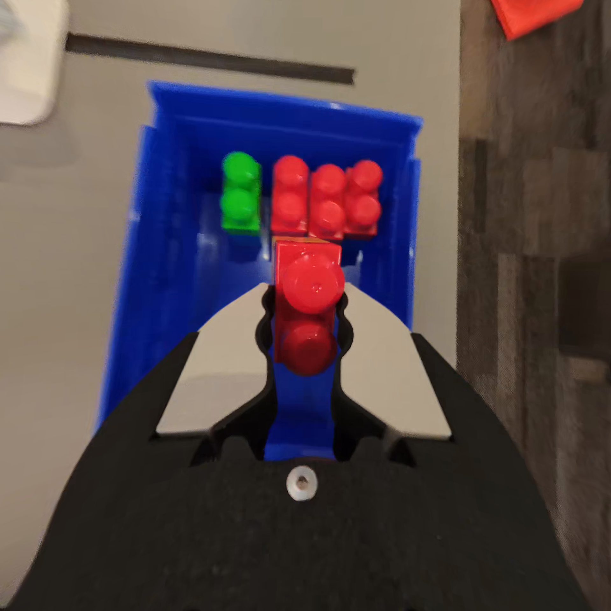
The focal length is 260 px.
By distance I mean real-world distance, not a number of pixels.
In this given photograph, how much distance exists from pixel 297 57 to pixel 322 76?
1.51 inches

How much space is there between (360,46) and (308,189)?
0.243 metres

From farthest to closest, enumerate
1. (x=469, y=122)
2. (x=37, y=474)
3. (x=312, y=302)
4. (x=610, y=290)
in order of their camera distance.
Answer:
(x=469, y=122) > (x=610, y=290) > (x=37, y=474) > (x=312, y=302)

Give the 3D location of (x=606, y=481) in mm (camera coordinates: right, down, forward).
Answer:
(1209, 707, 1029)

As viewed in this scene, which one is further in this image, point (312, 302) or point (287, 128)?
point (287, 128)

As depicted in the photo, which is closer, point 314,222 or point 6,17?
point 314,222

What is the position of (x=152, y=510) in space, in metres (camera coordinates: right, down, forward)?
(-0.027, 0.036, 0.045)

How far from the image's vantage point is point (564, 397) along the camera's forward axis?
104.4 cm

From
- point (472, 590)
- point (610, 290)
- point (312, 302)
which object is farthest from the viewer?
point (610, 290)

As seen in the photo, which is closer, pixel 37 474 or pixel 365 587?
pixel 365 587

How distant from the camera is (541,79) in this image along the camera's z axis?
114.7 centimetres

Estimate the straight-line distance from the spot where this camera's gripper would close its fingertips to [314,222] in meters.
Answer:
0.101

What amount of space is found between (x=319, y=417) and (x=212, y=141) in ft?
0.964

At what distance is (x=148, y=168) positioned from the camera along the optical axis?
0.621 feet

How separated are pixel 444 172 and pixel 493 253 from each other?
3.205ft

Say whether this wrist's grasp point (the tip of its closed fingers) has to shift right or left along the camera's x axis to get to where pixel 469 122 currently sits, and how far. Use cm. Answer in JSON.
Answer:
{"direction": "right", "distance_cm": 71.0}

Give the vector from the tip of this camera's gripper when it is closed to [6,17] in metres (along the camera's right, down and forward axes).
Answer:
(-0.325, -0.304, 0.136)

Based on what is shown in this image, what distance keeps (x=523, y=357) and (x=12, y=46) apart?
1.515 m

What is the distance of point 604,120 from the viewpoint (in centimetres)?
115.5

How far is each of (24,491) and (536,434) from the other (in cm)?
146.4

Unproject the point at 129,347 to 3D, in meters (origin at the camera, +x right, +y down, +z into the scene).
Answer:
(-0.128, 0.031, 0.187)

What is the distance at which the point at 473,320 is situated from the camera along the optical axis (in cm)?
104.3

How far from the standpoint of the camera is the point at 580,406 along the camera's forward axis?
104.6 centimetres

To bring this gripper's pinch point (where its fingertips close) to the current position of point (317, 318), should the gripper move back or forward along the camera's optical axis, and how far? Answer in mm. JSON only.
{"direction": "back", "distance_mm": 18}

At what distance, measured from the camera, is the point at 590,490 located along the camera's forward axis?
1022 mm

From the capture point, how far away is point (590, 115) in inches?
45.34

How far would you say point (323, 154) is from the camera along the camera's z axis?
245 millimetres
